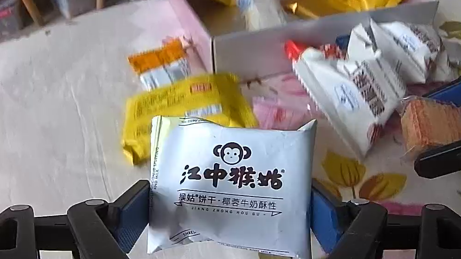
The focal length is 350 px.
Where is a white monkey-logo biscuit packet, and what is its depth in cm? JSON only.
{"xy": [231, 185], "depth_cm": 13.0}
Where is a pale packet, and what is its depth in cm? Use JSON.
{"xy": [261, 11], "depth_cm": 33.4}
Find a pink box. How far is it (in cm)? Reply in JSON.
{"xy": [192, 13], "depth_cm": 28.8}
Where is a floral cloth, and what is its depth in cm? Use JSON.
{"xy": [43, 115], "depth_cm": 26.2}
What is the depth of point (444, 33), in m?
0.357
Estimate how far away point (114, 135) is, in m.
0.246
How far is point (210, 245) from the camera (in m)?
0.180
